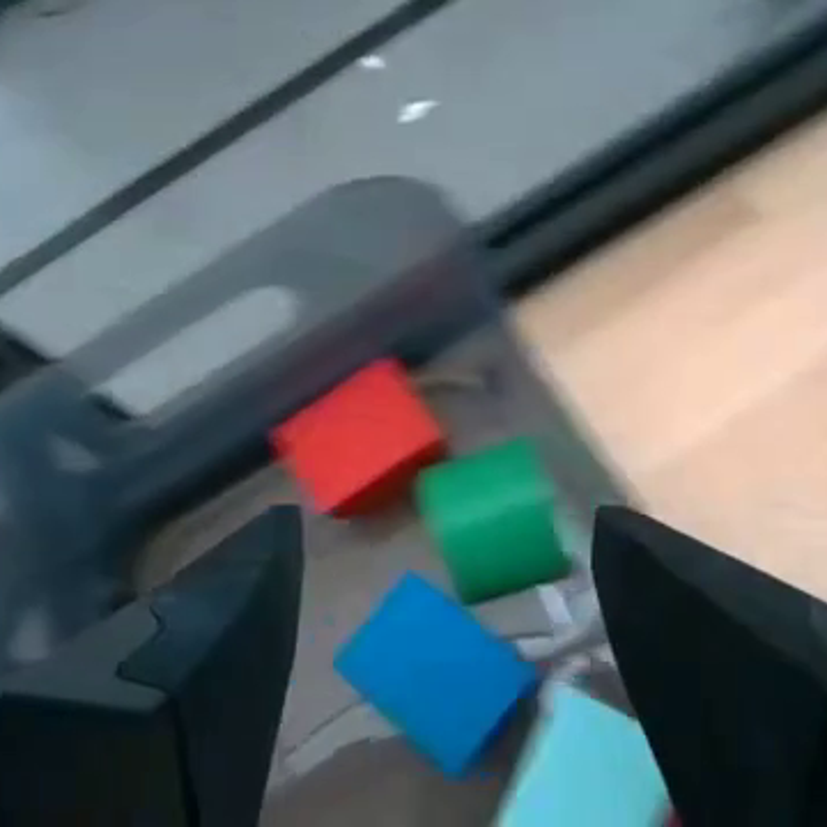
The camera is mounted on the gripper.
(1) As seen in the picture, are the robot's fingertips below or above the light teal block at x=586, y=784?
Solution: In the picture, the robot's fingertips are above the light teal block at x=586, y=784.
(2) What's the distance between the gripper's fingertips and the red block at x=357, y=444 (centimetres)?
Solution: Distance is 9.4 centimetres.
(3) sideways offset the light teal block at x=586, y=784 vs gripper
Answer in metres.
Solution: It comes to 0.032 metres right.
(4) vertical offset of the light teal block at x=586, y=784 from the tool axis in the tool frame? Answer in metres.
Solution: The gripper should go 0.063 metres down.
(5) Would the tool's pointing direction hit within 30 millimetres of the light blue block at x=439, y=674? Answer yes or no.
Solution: no
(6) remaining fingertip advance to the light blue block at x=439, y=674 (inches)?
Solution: Around 1.7 inches forward.
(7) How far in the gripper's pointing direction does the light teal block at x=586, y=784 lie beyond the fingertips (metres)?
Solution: About 0.018 metres.
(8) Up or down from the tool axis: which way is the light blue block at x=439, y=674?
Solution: Go down.
